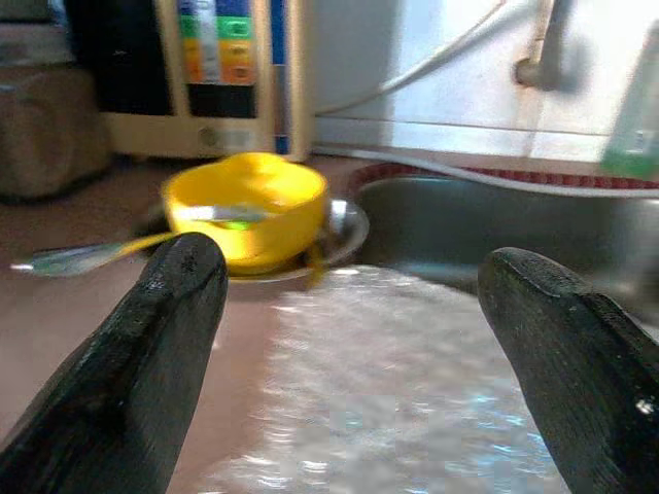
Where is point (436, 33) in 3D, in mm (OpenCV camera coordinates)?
(128, -261, 507)

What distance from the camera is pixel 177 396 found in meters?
0.071

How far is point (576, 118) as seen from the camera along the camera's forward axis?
53.9 centimetres

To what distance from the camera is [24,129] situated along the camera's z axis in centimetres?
33.9

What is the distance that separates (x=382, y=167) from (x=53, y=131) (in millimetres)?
338

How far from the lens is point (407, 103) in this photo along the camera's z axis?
549mm

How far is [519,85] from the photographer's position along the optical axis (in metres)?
0.526

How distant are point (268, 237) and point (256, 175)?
112mm

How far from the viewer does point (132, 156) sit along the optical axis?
44.9cm

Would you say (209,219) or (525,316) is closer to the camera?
(525,316)

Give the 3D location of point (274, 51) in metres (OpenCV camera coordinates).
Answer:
(-0.054, -0.182, 0.387)

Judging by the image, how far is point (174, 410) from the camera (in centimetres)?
7.1

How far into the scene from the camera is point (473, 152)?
22.49 inches

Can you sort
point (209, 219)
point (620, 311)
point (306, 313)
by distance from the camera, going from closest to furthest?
point (620, 311) < point (306, 313) < point (209, 219)

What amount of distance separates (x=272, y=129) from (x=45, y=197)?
0.216m

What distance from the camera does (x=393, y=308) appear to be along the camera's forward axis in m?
0.179

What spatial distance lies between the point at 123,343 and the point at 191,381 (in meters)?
0.020

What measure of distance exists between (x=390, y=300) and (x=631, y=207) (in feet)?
1.479

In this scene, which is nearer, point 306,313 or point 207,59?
point 306,313

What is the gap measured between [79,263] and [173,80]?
0.253m

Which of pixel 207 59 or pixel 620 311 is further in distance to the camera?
pixel 207 59

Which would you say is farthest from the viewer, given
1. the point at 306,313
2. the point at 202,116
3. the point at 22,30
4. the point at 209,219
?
the point at 202,116

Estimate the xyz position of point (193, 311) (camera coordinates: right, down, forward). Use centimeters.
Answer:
(-2.6, 1.2, 7.7)
